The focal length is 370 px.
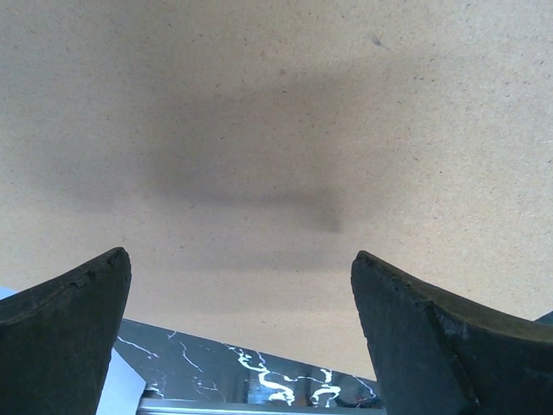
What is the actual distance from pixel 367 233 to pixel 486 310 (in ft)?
0.244

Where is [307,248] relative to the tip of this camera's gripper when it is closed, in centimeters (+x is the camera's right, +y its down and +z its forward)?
(2.8, -0.1, 2.2)

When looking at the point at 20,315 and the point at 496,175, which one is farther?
the point at 496,175

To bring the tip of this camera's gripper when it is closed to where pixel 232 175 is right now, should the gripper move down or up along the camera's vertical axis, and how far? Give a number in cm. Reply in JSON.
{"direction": "up", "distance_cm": 3.2}

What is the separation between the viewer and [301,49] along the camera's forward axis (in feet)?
0.363

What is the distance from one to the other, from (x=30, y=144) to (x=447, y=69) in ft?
0.481

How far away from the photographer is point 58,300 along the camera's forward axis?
0.087 metres

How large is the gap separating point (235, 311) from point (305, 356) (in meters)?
0.072

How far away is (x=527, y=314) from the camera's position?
0.669 ft

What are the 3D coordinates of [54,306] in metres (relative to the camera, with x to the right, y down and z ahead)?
(-0.053, 0.024, 0.085)

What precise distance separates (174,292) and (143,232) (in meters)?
0.050

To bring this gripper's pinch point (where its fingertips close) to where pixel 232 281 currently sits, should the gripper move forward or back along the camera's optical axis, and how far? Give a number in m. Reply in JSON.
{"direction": "forward", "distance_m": 0.043}

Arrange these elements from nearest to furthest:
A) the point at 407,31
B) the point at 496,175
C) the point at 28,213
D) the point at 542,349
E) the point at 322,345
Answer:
the point at 542,349 < the point at 407,31 < the point at 496,175 < the point at 28,213 < the point at 322,345

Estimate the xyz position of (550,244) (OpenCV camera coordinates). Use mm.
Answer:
(113, 15, 162)

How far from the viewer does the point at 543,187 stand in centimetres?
14.1

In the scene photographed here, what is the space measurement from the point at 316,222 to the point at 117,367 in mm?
248

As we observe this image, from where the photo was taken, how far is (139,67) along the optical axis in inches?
4.55

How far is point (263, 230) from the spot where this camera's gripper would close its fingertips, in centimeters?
2.0

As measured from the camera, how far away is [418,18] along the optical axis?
0.341 ft

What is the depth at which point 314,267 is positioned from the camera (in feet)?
0.593

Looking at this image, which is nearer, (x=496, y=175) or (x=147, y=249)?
(x=496, y=175)

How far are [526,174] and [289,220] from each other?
0.087 m

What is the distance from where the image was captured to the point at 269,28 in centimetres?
10.7

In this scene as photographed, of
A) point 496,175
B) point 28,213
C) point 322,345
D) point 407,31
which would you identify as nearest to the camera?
point 407,31

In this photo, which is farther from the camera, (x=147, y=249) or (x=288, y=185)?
(x=147, y=249)

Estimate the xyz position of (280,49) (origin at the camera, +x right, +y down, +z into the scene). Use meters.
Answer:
(0.001, -0.047, 0.111)

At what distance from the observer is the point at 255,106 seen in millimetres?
124
